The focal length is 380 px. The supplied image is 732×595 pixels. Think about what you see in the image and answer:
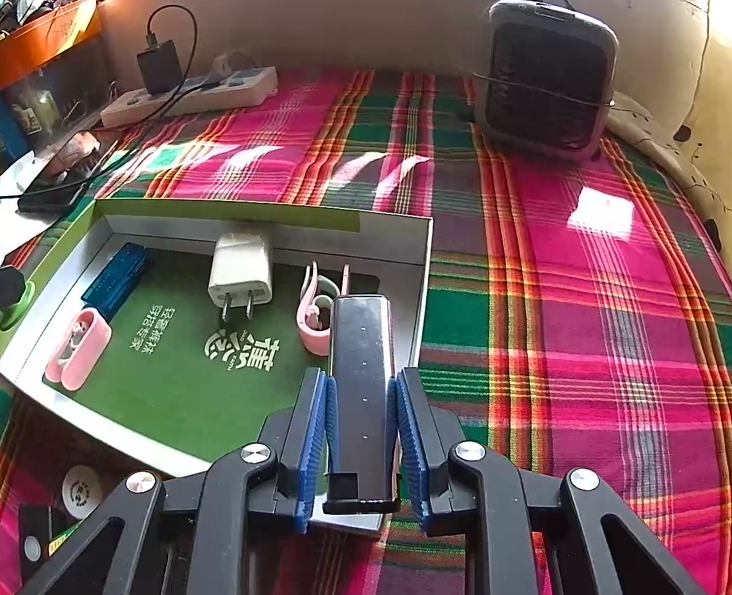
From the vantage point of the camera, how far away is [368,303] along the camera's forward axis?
136 mm

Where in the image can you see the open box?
(424, 266)

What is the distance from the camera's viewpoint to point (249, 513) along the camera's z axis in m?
0.063

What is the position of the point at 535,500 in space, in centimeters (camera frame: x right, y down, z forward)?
(3.5, 4.2, 6.5)

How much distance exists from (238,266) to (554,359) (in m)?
0.171

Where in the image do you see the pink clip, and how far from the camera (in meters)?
(311, 312), 0.175 meters

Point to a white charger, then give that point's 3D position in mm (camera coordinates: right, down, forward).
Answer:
(239, 269), at (-65, -14, 189)

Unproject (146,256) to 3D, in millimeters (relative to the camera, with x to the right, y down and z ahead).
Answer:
(-150, -27, 227)

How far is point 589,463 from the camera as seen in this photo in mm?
139

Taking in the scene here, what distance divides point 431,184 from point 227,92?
10.81 inches

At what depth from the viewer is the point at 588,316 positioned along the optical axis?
0.622 ft

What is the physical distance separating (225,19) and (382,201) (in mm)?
420

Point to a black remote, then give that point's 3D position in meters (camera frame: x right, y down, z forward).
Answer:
[363,383], at (-0.001, 0.027, 0.116)

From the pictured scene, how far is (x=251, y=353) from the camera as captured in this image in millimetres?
182

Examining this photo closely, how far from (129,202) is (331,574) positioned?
25.0 cm

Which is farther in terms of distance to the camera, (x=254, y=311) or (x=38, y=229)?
(x=38, y=229)

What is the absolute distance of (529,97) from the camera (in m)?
0.255

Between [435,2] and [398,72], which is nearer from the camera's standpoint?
[435,2]

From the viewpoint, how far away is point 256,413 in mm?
163

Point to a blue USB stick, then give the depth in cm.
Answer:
(116, 279), 19.9 cm

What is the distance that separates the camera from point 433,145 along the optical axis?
1.000 feet

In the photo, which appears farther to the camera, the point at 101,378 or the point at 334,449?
the point at 101,378
